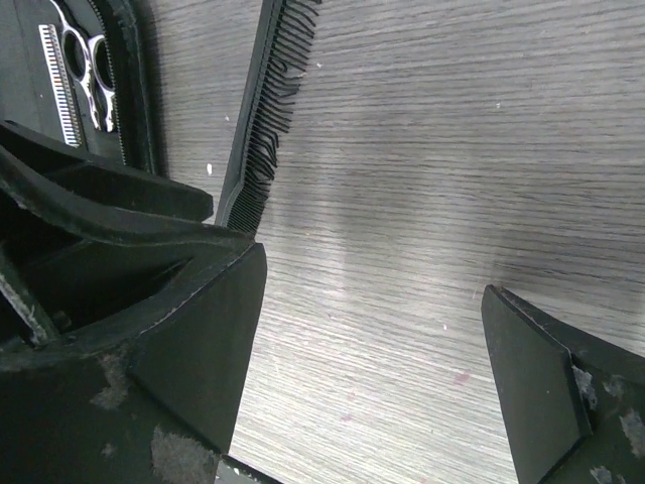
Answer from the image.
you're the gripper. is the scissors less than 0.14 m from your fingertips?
No.
